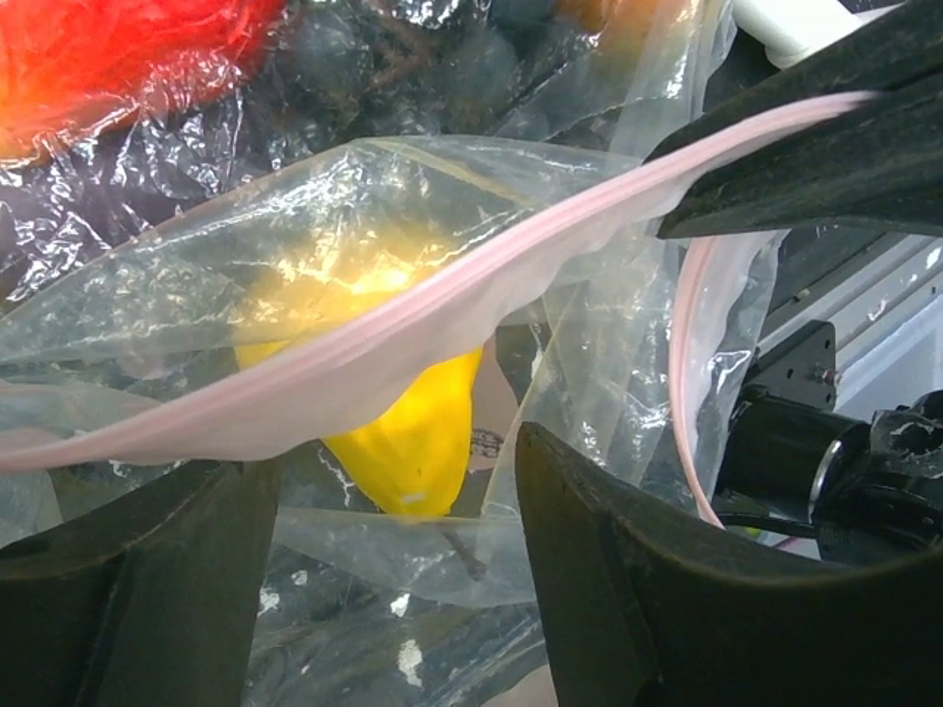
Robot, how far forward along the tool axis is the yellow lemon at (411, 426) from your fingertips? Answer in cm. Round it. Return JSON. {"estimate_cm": 1}
